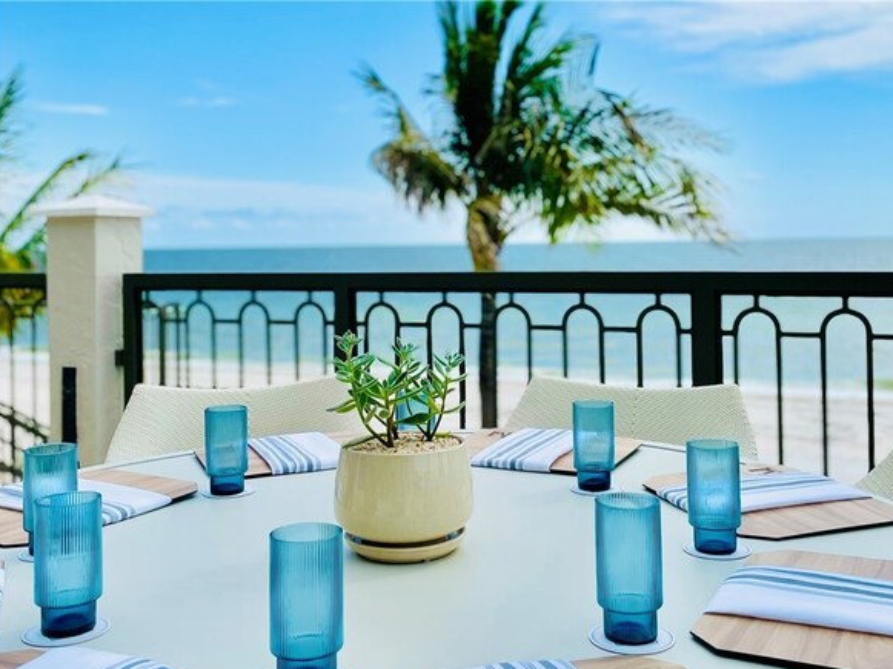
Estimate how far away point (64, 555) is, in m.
1.00
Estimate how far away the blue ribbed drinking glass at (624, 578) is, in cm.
95.6
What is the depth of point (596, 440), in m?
1.61
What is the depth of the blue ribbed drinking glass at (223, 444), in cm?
159.1
